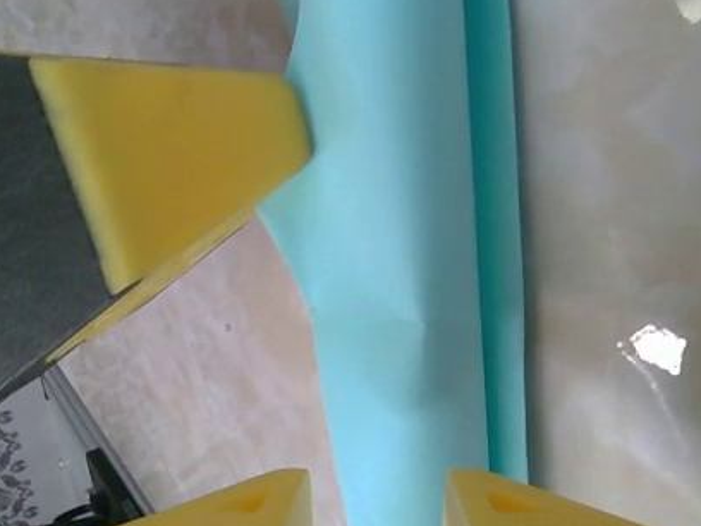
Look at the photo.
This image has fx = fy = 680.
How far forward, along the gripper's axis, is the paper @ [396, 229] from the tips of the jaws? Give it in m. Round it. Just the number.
0.03
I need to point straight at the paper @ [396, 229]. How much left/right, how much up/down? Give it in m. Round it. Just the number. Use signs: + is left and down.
+0.00, -0.03
